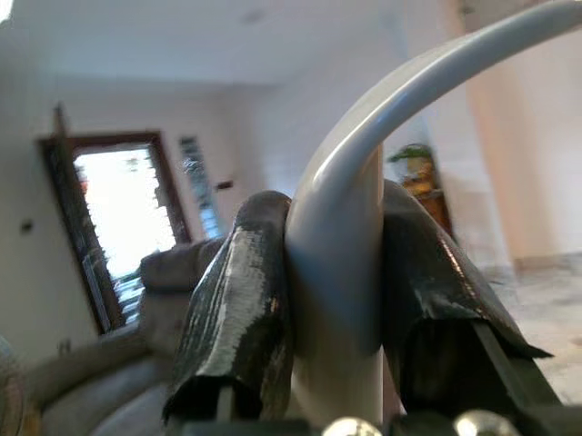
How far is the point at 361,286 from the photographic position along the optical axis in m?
0.069

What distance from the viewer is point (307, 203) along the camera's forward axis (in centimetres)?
6.6

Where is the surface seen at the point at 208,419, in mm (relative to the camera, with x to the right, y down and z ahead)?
(-16, 40, 71)

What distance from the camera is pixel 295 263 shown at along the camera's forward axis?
0.069 m

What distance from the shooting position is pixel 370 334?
0.074m

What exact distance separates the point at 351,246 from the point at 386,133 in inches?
0.81

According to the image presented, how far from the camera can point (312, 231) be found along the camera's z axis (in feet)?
0.217

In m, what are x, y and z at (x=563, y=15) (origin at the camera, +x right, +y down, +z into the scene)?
(0.054, -0.039, 0.074)

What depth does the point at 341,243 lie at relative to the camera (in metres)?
0.066

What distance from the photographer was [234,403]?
6.7cm

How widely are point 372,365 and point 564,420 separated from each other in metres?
0.040

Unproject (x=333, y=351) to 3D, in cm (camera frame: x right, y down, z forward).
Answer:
(0.8, 2.8, 7.5)

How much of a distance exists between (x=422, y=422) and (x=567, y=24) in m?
0.082

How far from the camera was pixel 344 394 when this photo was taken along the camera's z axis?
8.0cm

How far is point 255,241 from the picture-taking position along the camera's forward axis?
0.225 feet

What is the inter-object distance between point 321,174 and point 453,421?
5.1cm
